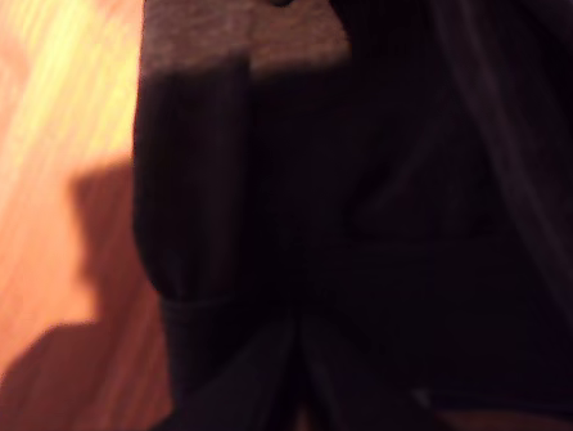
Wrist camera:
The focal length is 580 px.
The estimated depth of pixel (414, 66) from the camera is 0.151 m.
In the real scene, pixel (294, 248) and pixel (392, 77) are separated by 0.051 m, point to point.
Pixel (294, 248) and pixel (293, 413) differ in depth, and the closer of them is pixel (293, 413).
A string stretched from pixel (168, 72) to pixel (123, 391) would measure 0.078 m.
The depth at pixel (123, 391) is 0.144 m.
In this image, the depth of pixel (452, 330) is roughly 0.143 m.
From where the picture was taken, pixel (392, 77) is about 0.150 m away.
In camera coordinates, pixel (168, 72) has a depth of 0.136 m.
